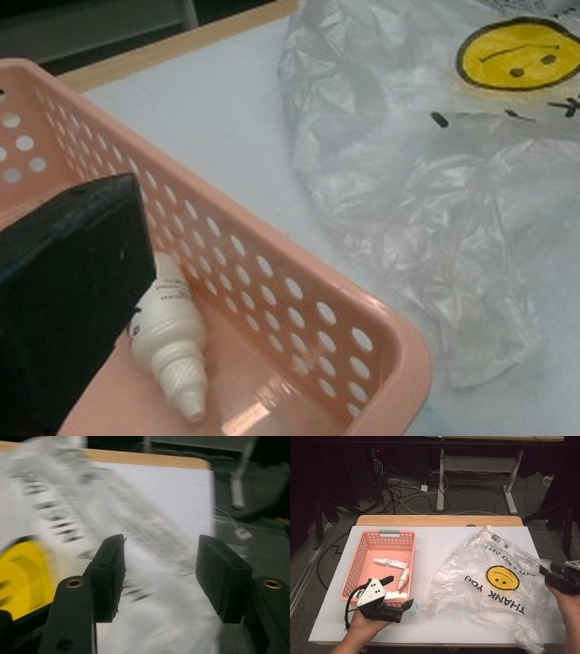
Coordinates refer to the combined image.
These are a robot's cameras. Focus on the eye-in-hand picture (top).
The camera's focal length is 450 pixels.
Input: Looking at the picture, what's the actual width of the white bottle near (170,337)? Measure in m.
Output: 0.030 m.
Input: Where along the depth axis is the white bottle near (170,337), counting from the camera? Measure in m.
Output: 0.187 m.
